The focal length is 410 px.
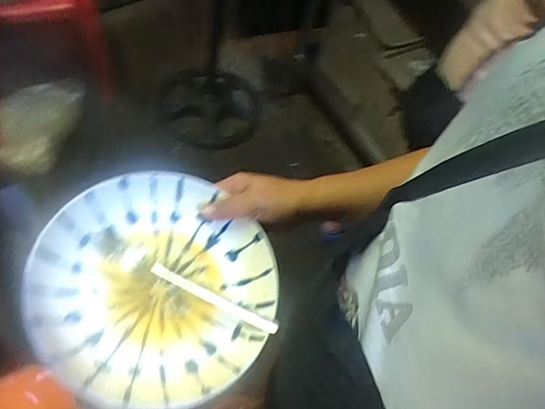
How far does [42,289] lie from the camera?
0.358m

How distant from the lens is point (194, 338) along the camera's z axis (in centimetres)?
39.9

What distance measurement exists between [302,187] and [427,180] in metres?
0.171

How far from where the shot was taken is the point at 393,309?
0.261 metres

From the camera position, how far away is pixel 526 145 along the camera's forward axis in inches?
8.88

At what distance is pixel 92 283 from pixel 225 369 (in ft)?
0.506

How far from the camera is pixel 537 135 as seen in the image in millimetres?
221

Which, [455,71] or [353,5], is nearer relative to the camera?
[455,71]

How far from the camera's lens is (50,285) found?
364 mm

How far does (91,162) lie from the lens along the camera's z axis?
148.2 centimetres

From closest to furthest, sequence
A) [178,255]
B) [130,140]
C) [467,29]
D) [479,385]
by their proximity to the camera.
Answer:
[479,385] → [178,255] → [467,29] → [130,140]

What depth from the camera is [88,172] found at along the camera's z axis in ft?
4.869

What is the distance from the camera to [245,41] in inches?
67.40

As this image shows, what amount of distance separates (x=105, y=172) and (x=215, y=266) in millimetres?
1261

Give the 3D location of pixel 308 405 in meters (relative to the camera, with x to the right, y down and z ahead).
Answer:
(0.042, 0.238, 0.483)

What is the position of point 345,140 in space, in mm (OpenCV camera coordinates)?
(283, -247, 1641)

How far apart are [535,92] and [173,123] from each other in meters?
1.543

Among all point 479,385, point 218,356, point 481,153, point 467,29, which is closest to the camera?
point 479,385

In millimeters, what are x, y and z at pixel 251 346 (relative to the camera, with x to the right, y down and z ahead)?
(-21, 134, 384)

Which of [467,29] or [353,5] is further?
[353,5]

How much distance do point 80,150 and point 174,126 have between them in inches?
15.00

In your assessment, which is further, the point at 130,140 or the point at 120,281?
the point at 130,140

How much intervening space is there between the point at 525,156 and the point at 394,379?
0.141 metres
